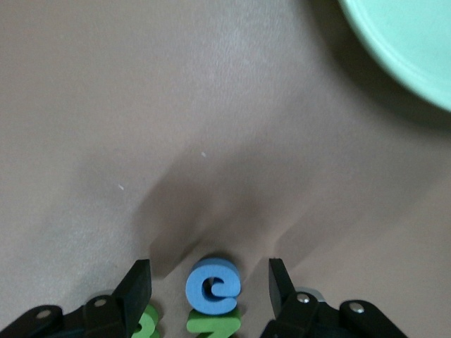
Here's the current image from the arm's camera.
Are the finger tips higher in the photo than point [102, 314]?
yes

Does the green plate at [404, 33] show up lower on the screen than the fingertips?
no

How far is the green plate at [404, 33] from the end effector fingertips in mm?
167

